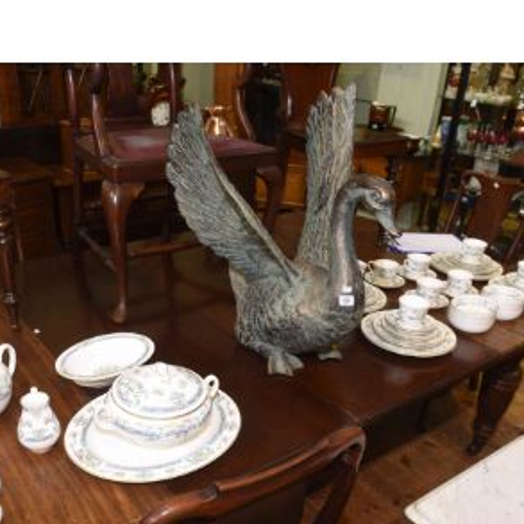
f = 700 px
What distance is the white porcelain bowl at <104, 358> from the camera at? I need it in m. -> Roughly 1.57 m.
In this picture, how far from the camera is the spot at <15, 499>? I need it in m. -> Roughly 1.20 m.
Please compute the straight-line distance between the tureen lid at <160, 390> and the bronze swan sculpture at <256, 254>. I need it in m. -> Roughly 0.42 m.
